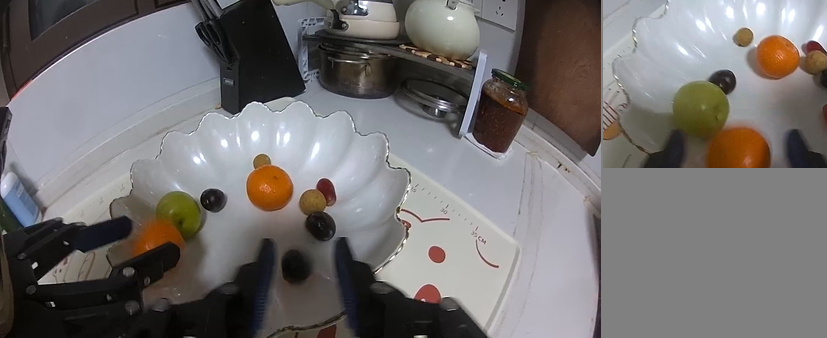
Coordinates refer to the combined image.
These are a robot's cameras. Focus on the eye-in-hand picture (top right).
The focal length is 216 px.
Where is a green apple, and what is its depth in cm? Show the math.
Location: (700, 109)
Edge pixels: (672, 101), (727, 116)
Span in pixels = sqrt((727 - 672)^2 + (116 - 101)^2) = 57 px
Actual span ≈ 4.8 cm
Distance = focal length * actual span / span in pixels = 216 * 4.8 / 57 = 18.2 cm
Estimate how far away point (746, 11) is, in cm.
27.8
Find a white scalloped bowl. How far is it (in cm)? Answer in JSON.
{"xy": [703, 22], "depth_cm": 26.0}
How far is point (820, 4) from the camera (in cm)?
26.3
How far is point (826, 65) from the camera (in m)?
0.23
